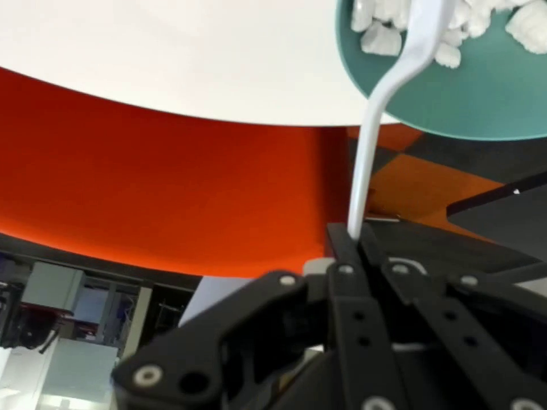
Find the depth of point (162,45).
11.8 inches
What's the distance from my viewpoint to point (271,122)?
14.6 inches
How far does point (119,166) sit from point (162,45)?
18.8 inches
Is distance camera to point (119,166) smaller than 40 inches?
Yes
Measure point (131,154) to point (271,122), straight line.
17.3 inches
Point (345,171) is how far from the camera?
29.5 inches
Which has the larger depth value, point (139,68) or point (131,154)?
Point (131,154)
